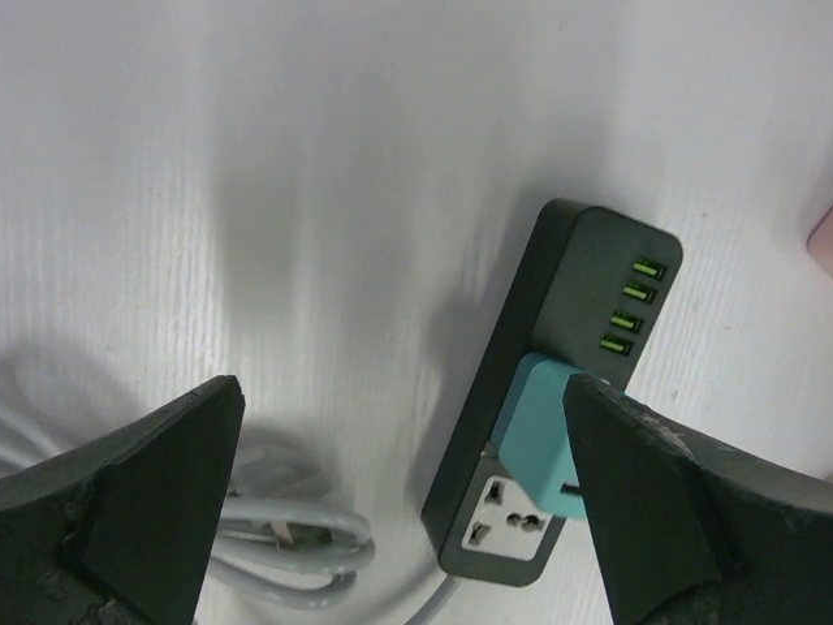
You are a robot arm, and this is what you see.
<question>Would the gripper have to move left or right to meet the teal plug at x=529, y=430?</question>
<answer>Right, that's it.</answer>
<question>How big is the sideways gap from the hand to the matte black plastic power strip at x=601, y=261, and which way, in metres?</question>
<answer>Close to 0.072 metres right.</answer>
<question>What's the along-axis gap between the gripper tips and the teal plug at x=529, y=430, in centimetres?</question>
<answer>0.9 centimetres ahead.</answer>
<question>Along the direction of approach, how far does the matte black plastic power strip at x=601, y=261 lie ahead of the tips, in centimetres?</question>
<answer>Around 6.4 centimetres to go.</answer>
